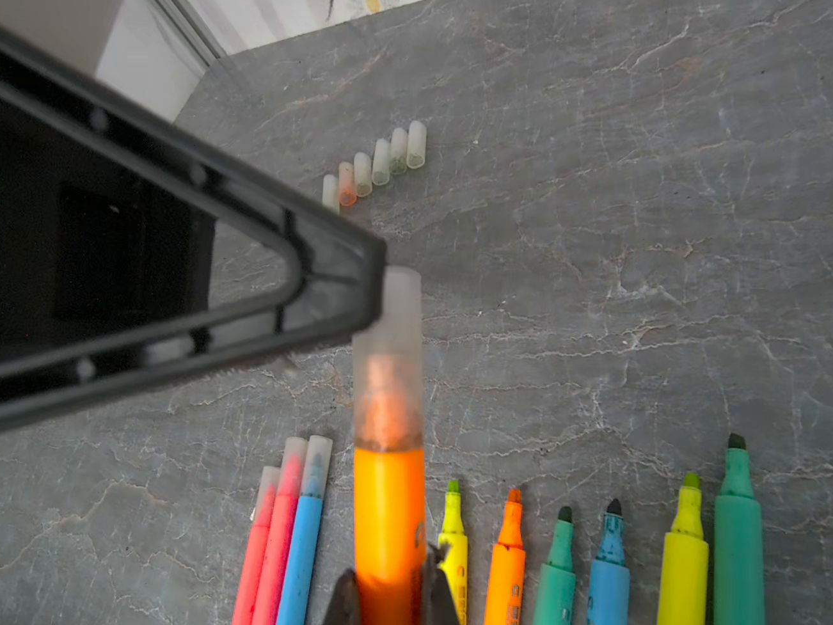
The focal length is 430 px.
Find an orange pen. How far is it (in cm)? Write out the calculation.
Pixel: (388, 375)
Edges: (354, 511), (424, 509)
Span in the image = sqrt((424 - 354)**2 + (511 - 509)**2) = 70 px
True span ~ 1.4 cm
Depth = focal length * true span / span in the image = 430 * 1.4 / 70 = 8.6 cm
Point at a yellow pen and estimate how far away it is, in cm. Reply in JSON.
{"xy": [686, 551], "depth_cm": 17.3}
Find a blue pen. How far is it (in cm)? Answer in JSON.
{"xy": [293, 602], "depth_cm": 24.2}
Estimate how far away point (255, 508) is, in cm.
28.4
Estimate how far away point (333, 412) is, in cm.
29.8
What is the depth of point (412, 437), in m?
0.088
